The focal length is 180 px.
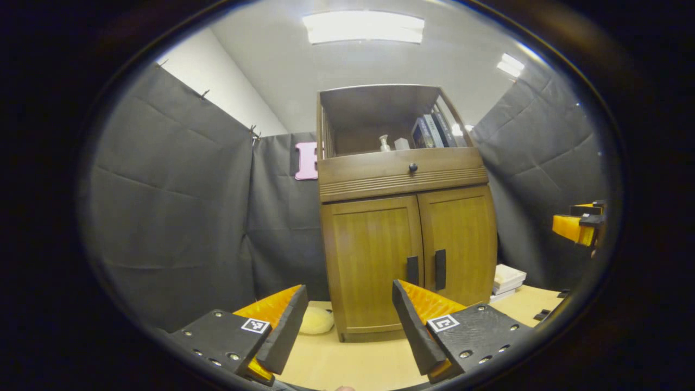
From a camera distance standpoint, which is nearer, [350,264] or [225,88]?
[350,264]

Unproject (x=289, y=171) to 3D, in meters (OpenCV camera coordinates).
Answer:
(-0.443, -0.230, 1.275)

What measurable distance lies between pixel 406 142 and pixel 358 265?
76.2 centimetres

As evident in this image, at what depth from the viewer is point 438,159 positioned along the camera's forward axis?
51.0cm

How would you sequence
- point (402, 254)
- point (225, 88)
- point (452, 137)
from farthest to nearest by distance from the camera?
point (225, 88), point (452, 137), point (402, 254)

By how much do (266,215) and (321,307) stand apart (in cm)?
79.9

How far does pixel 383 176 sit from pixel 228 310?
113.6 cm

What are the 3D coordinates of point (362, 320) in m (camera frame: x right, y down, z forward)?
(0.054, 0.454, 0.432)

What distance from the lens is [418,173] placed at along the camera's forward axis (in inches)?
20.04

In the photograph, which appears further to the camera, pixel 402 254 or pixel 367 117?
pixel 367 117

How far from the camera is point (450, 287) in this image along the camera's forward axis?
17.01 inches

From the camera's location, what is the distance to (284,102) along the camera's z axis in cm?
248.0

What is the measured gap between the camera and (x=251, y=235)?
41.09 inches

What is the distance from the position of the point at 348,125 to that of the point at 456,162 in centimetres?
75.0

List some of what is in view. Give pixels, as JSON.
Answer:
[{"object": "white ceiling", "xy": [374, 65]}, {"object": "ceiling light panel", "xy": [362, 27]}]

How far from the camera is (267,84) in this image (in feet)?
6.587

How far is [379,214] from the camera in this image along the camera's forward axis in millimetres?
499

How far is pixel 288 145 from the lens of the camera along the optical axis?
1.373 metres
